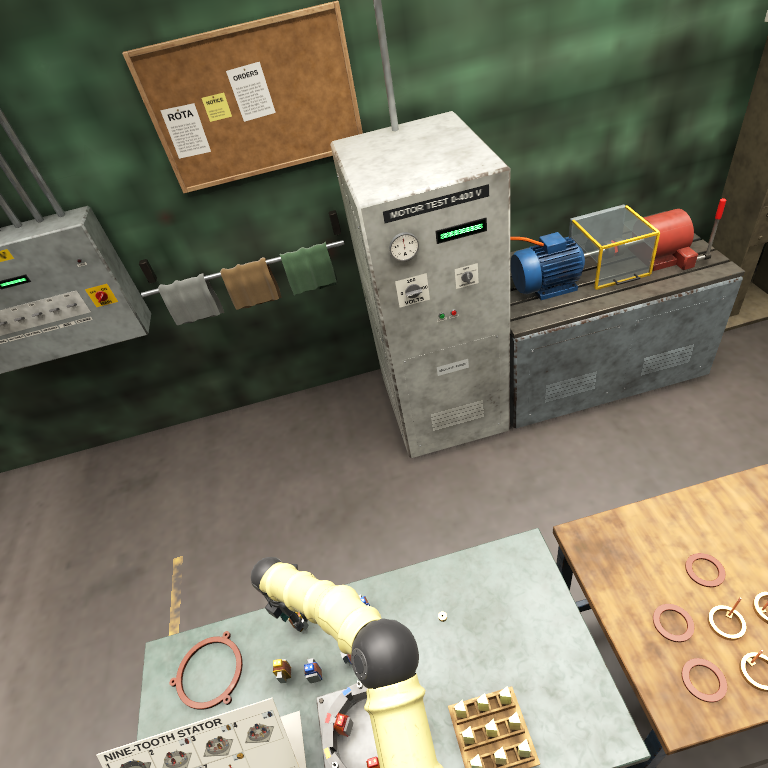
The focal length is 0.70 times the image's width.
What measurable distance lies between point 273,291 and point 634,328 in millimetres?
1843

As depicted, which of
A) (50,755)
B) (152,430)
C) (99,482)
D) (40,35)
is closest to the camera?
(40,35)

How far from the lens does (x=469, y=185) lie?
2077 millimetres

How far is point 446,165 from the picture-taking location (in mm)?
2159

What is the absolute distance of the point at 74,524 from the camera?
3.170 metres

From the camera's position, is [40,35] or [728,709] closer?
[728,709]

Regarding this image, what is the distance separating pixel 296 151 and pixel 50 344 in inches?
62.25

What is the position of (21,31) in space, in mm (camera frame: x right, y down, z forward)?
(-1391, -1353, 2113)

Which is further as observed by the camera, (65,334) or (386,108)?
(65,334)

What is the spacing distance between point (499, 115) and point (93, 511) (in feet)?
10.219

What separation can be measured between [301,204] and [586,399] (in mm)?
1878

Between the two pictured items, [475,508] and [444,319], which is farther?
[475,508]

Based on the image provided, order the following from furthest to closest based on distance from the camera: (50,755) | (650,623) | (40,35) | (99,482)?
(99,482) → (50,755) → (40,35) → (650,623)

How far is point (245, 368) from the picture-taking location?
3.435m

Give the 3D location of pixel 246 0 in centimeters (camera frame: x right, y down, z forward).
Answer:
(-55.0, -153.4, 220.2)

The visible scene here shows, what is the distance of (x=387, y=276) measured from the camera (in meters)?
2.267

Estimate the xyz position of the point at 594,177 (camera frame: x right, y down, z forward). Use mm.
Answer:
(1177, -1155, 3079)

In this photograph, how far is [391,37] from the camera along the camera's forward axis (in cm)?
240.1

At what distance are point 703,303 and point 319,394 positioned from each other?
88.55 inches

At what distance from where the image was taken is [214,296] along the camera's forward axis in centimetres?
283.0

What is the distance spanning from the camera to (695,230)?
3.490 meters

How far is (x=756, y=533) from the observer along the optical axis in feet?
5.519

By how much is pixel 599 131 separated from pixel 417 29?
3.709 feet
